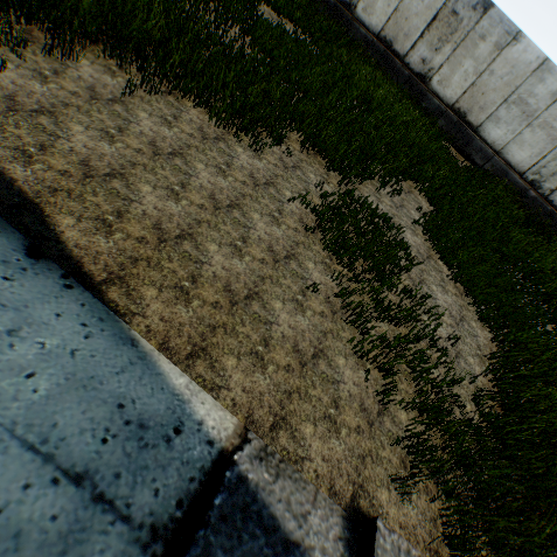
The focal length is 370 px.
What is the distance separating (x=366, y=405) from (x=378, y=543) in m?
1.36

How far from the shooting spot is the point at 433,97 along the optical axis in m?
13.3

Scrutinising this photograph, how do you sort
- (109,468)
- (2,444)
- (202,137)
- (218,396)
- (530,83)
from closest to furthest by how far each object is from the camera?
(2,444)
(109,468)
(218,396)
(202,137)
(530,83)

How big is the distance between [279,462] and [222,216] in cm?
291

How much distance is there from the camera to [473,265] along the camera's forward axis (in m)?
7.89

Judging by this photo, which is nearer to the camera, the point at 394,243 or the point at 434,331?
the point at 434,331

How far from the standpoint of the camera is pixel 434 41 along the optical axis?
12549 millimetres

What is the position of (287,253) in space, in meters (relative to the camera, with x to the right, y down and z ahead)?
(0.14, -0.33, 5.01)

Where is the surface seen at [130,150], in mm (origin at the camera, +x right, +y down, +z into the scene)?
(-1752, -1530, 4630)

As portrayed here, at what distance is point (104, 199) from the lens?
4.01 m

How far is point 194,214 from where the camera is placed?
455cm

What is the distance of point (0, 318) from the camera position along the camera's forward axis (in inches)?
106

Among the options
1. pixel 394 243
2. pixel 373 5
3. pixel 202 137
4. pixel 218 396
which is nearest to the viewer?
pixel 218 396

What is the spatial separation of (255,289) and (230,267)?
0.37 m

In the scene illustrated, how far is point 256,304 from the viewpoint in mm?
4210

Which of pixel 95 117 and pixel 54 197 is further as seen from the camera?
pixel 95 117

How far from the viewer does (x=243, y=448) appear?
3.13 meters

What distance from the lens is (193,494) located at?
102 inches

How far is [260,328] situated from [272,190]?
8.20 feet

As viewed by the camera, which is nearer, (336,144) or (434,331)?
(434,331)

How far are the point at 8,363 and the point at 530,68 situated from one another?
15.5 m

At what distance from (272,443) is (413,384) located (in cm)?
232

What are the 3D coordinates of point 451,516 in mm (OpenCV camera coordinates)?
(1851, 2550, 3842)
